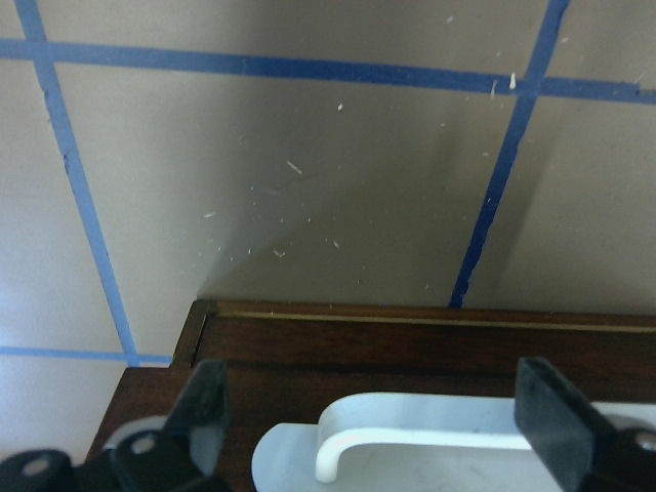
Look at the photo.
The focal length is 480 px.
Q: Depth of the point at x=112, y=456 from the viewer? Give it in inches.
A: 3.6 inches
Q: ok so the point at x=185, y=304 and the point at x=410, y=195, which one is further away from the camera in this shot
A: the point at x=185, y=304
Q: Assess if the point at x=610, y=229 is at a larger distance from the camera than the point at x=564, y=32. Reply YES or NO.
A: YES
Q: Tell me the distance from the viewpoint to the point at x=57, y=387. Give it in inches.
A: 15.8 inches
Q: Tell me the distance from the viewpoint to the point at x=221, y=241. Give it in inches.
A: 11.8 inches
